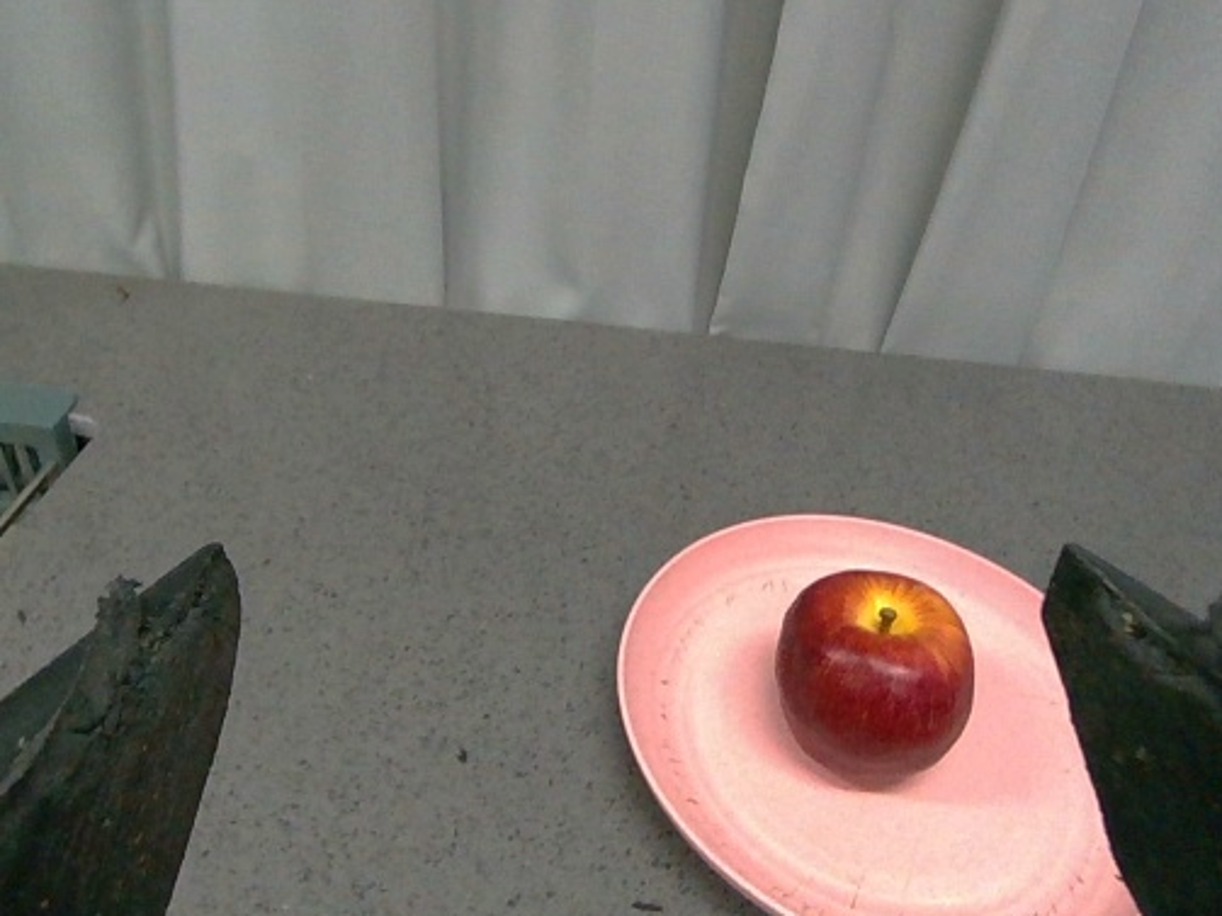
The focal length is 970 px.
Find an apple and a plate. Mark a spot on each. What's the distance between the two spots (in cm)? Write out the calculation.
Apple: pixel (875, 664), depth ~ 36.7 cm
Plate: pixel (972, 863), depth ~ 37.5 cm
Gap in the image plane ~ 9.1 cm
Depth gap = 37.5 - 36.7 = 0.8 cm
Distance = sqrt(gap in the image plane**2 + depth gap**2) = sqrt(9.1**2 + 0.8**2) = 9.1 cm
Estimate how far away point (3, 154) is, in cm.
72.1
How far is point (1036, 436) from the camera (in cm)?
63.7
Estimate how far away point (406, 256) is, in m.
0.728
